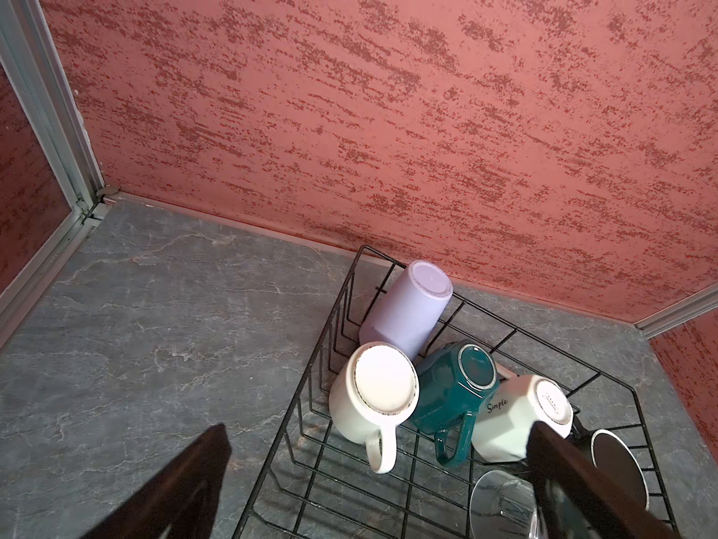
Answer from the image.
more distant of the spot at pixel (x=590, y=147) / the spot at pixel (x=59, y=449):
the spot at pixel (x=590, y=147)
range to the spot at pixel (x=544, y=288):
64.2 centimetres
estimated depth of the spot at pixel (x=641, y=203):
45.7 centimetres
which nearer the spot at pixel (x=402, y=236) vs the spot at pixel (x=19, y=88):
the spot at pixel (x=19, y=88)
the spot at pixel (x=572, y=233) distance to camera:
51.3 centimetres
